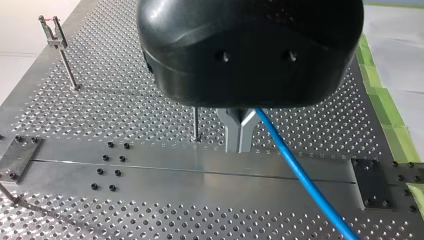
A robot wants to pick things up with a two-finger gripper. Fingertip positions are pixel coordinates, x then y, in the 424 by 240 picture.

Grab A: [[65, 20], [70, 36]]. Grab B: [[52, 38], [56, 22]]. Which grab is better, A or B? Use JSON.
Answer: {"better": "B", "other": "slips"}

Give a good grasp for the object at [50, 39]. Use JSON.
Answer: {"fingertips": [[40, 32], [65, 29]]}

